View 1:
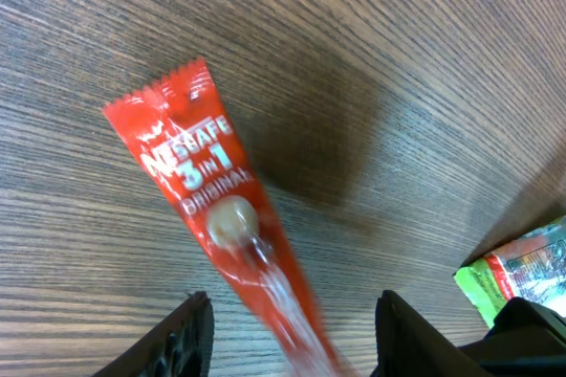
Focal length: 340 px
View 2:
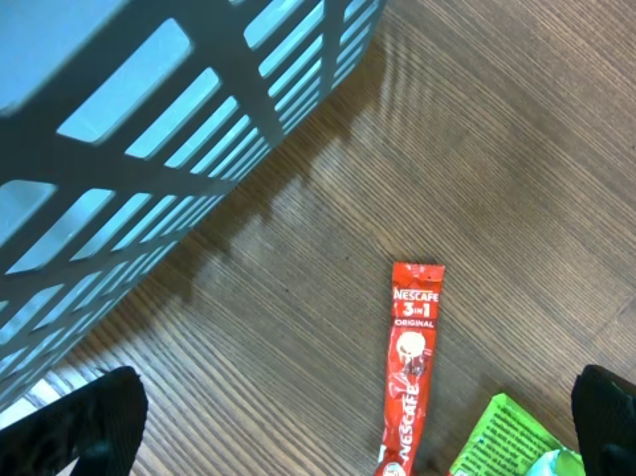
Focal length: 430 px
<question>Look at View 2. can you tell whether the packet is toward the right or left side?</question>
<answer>right</answer>
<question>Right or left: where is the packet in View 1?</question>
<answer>right</answer>
